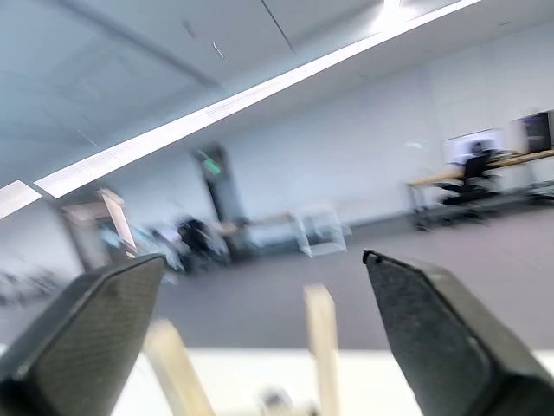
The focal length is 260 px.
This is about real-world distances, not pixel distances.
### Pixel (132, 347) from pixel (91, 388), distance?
0.6 in

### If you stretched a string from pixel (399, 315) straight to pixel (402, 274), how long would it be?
0.5 in

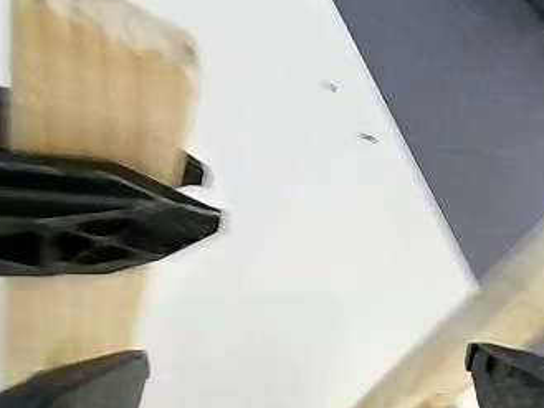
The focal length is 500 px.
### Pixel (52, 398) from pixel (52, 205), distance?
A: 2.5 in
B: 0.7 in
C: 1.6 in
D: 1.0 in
A

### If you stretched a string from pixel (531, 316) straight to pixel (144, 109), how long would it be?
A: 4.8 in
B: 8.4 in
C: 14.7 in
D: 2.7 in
A

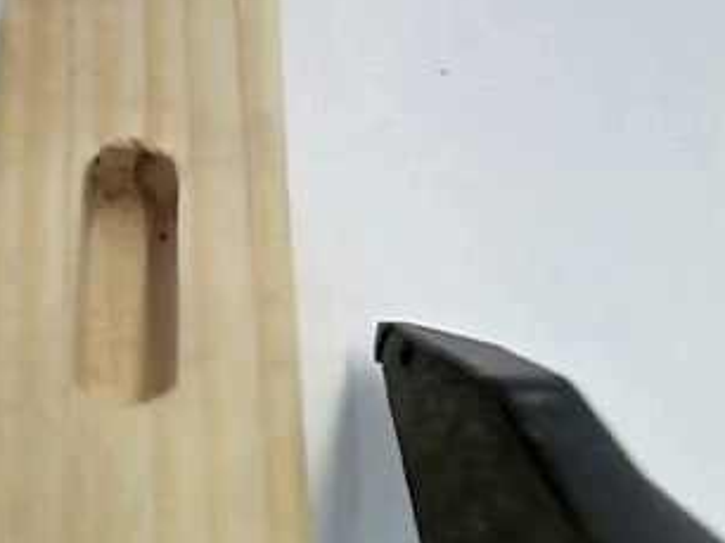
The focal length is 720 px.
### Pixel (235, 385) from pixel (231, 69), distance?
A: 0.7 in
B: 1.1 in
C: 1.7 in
C

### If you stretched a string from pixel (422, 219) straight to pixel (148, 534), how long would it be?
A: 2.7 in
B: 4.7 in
A

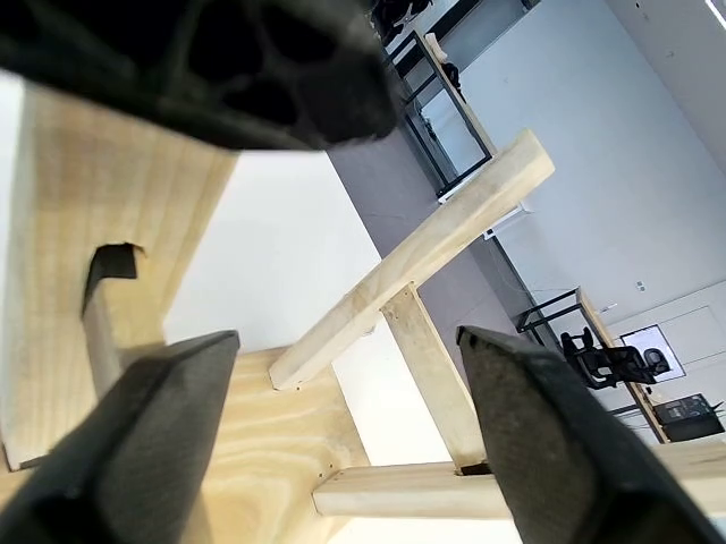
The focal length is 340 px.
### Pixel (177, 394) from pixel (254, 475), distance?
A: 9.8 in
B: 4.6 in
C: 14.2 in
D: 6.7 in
D

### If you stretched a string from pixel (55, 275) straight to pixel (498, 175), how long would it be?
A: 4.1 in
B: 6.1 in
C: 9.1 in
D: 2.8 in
B

